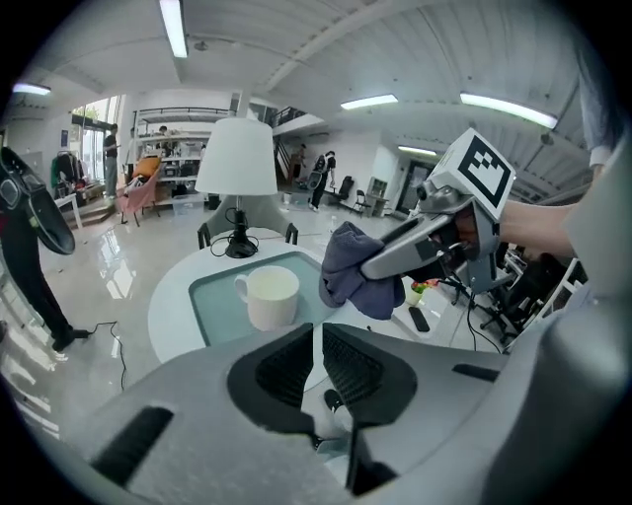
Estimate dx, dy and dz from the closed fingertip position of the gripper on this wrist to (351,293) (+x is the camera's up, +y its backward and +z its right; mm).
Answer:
(6, -53, 32)

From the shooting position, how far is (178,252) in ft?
4.372

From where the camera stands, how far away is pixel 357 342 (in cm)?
7.3

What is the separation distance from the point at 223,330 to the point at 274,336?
212 millimetres

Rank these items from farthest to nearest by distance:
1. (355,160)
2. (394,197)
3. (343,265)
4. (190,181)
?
(394,197)
(355,160)
(190,181)
(343,265)

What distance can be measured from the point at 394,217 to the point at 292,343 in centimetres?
622.4

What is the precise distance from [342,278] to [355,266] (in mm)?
20

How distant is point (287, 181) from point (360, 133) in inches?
122.65

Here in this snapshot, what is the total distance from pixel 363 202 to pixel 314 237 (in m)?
2.843

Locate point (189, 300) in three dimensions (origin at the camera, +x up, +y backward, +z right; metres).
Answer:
(-0.101, -0.246, -0.262)

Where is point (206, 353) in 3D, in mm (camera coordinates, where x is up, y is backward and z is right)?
(-52, -57, -55)

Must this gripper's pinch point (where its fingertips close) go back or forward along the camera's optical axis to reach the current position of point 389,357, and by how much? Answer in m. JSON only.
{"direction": "back", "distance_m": 0.057}

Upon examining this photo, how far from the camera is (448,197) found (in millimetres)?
112

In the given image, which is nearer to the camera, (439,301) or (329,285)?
(329,285)

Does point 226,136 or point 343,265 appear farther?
point 226,136

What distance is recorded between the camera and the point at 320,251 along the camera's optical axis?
1139 mm

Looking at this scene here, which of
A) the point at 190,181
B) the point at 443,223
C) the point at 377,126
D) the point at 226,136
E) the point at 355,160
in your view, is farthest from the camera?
the point at 355,160

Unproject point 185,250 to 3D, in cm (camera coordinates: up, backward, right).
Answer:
(1.9, -140.7, -151.9)

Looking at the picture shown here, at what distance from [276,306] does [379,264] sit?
0.162 metres

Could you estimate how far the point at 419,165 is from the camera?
4337 millimetres

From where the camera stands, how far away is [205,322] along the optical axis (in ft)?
0.726

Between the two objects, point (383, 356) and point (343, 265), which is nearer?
point (383, 356)

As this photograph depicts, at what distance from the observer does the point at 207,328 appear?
21.1 centimetres

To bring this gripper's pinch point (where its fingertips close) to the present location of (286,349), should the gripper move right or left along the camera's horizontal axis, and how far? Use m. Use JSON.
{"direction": "left", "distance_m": 0.024}

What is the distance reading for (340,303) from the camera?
6.89 inches

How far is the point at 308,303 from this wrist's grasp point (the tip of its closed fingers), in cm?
22.4

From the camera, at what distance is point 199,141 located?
2025mm
